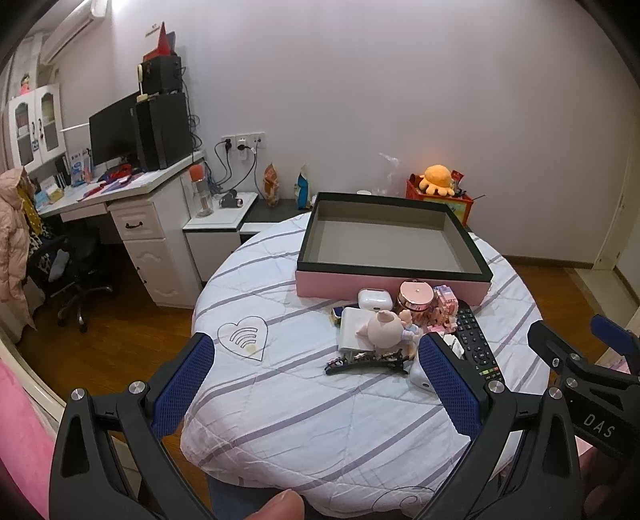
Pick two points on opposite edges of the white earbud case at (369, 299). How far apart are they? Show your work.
True size ≈ 4.4 cm
Edges: (357, 299), (392, 301)
Size in pixels = sqrt((392 - 357)^2 + (301 - 299)^2) = 35 px
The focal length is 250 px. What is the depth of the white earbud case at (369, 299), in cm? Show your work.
Distance from the camera = focal length * true size / size in pixels = 250 * 4.4 / 35 = 31.4 cm
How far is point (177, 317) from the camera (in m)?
1.209
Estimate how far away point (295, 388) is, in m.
0.237
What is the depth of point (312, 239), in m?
0.435
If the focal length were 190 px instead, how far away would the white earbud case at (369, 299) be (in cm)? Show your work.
Distance from the camera = focal length * true size / size in pixels = 190 * 4.4 / 35 = 23.9 cm
